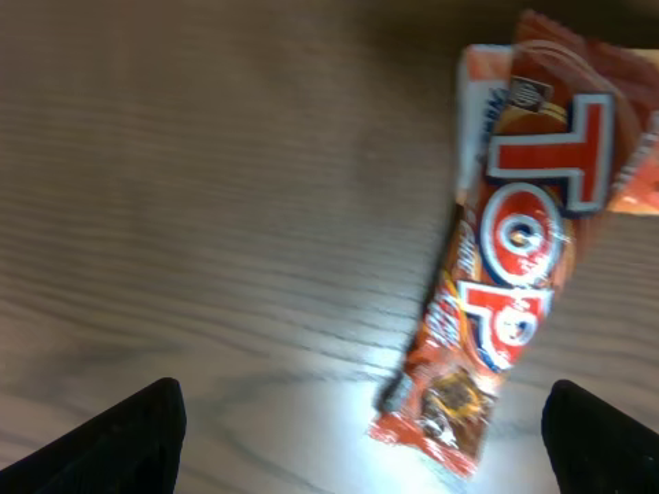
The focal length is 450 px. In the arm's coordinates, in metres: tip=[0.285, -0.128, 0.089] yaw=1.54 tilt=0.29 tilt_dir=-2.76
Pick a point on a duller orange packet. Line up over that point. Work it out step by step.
Duller orange packet: pixel (599, 96)
Where the gripper would land: (385, 280)
Gap right in the picture ≈ 0.063 m
Gap up in the picture ≈ 0.070 m
Picture right, in the arm's axes = (cos(yaw), sin(yaw)) = (cos(1.54), sin(1.54)) = (0.031, 1.000)
Picture up, in the arm's axes = (-sin(yaw), cos(yaw)) = (-1.000, 0.031)
Move = gap right × picture right + gap up × picture up = 0.063 × (0.031, 1.000) + 0.070 × (-1.000, 0.031) = (-0.068, 0.065) m
New position = tip + move = (0.285, -0.128) + (-0.068, 0.065) = (0.217, -0.063) m
Distance to move = √((-0.068)² + 0.065²) = 0.094 m
Already lined up (within 0.02 m)? 0.094 ≥ 0.02, so no
